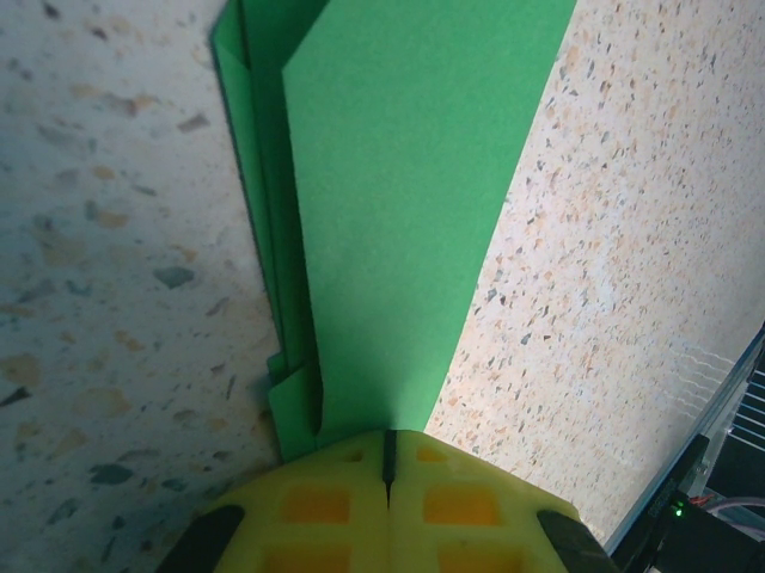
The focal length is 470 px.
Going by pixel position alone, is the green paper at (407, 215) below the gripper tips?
no
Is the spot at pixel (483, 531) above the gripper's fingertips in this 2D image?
no
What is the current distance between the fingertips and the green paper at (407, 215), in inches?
2.0 inches
